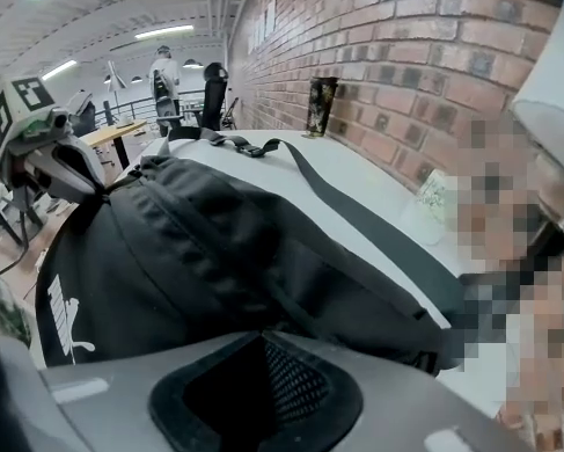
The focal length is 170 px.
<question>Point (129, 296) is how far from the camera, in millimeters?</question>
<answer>74 millimeters.</answer>
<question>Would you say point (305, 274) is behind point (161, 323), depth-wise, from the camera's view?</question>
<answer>Yep.</answer>
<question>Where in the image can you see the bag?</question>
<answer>(213, 255)</answer>
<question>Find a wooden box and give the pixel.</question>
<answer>No wooden box in this image.</answer>
